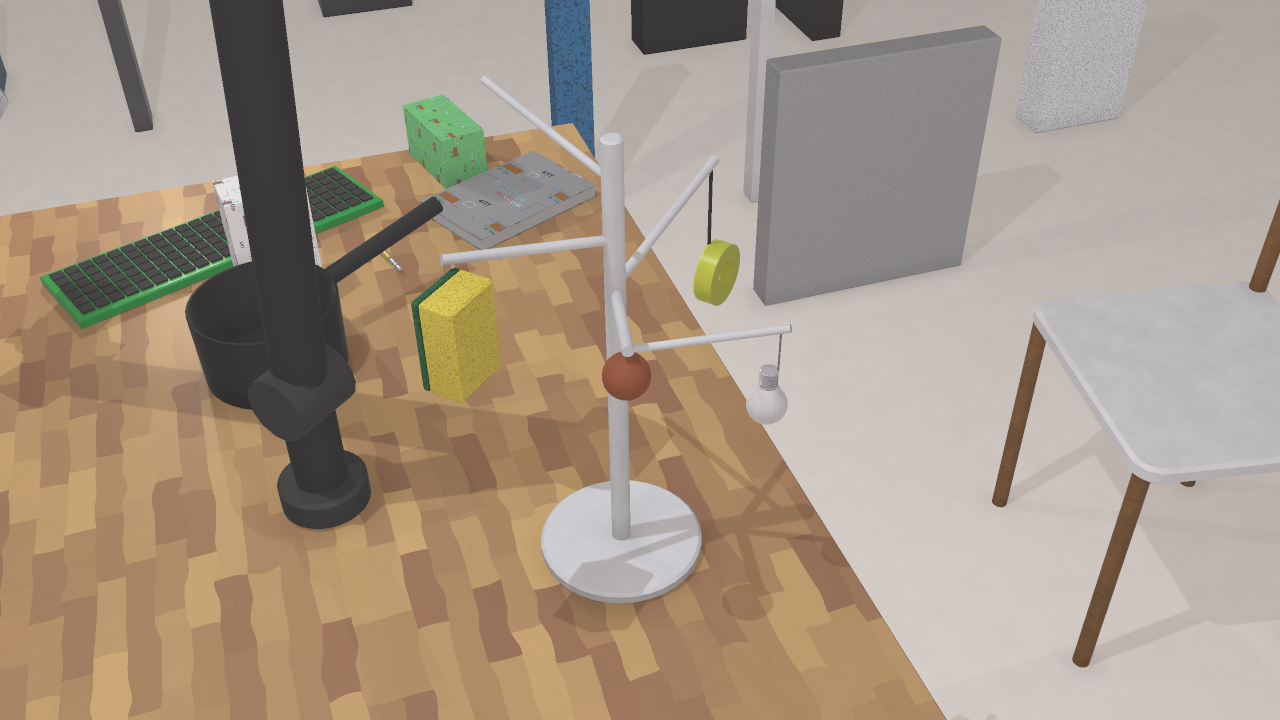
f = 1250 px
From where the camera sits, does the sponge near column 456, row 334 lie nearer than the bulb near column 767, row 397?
yes
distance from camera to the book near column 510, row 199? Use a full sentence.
Seen from the camera, the book near column 510, row 199 lies at a depth of 5.7 feet.
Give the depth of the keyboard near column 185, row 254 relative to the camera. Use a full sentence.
The picture puts the keyboard near column 185, row 254 at a depth of 5.4 feet.
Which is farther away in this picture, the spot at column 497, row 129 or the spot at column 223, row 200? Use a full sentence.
Out of the spot at column 497, row 129 and the spot at column 223, row 200, the one further from the camera is the spot at column 497, row 129.
